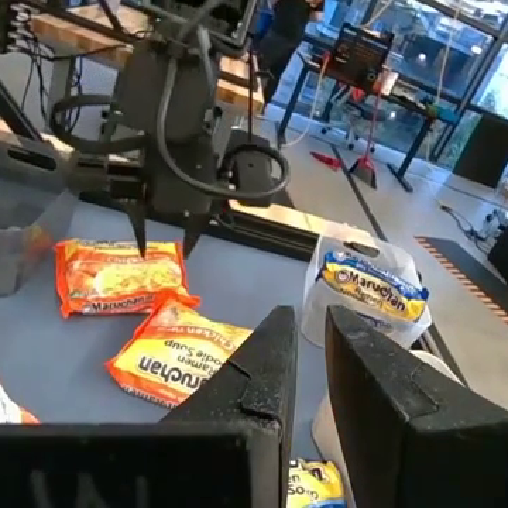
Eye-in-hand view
[request] In comparison with the blue-yellow packet @ x=366, y=282, is the orange Maruchan ramen packet @ x=112, y=281 positioned left or right in the photo?
[reply] left
[request] I need to know whether the orange Maruchan ramen packet @ x=112, y=281 is too wide for fingers that open to 7.5 centimetres. Is it?
[reply] Yep
[request] Is a gripper opening of 3 centimetres wide enough to fit around the blue-yellow packet @ x=366, y=282?
[reply] Nope
